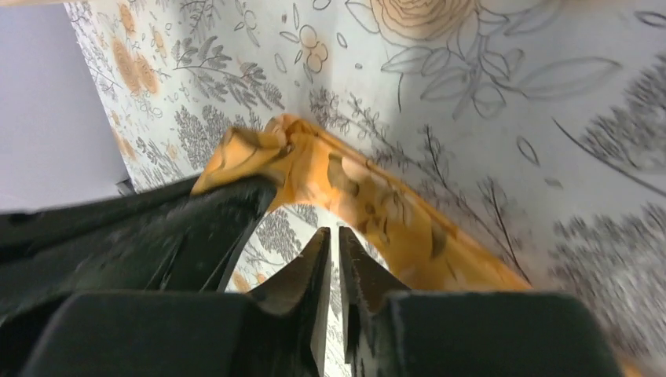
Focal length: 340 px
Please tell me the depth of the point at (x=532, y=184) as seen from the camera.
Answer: Close to 9.9 cm.
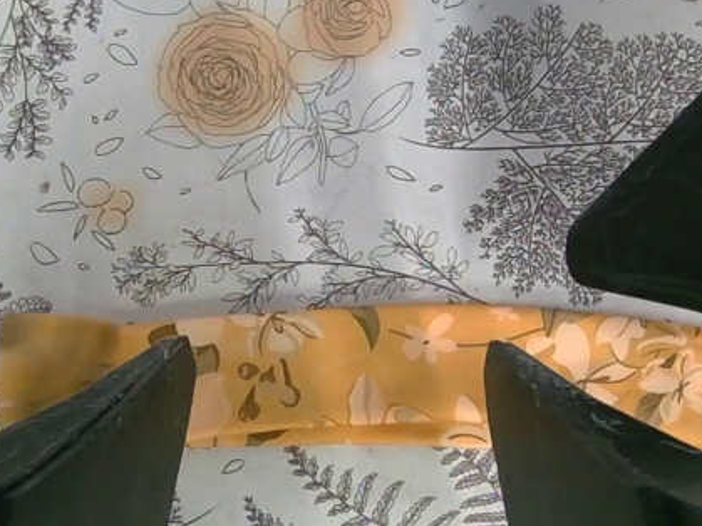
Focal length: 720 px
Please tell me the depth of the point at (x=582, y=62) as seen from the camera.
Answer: Close to 21.9 cm.
